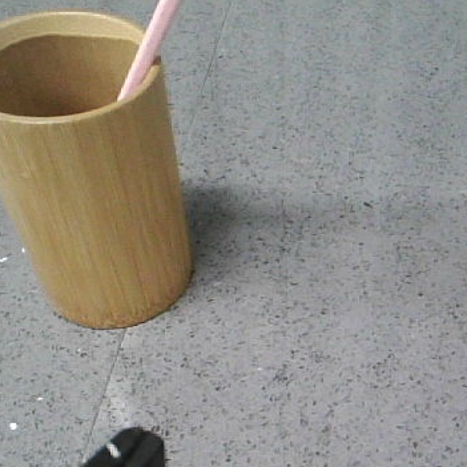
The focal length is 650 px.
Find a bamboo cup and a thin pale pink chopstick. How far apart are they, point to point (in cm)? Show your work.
Bamboo cup: at (80, 162), depth ≈ 25.7 cm
Thin pale pink chopstick: at (160, 25), depth ≈ 25.4 cm
Difference across the image ≈ 6.1 cm
Depth difference = 25.7 - 25.4 = 0.3 cm
Straight-line distance = √(difference across the image² + depth difference²) = √(6.1² + 0.3²) = 6.1 cm
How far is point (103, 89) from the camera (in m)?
0.311
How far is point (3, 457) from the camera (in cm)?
29.7
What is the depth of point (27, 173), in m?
0.259
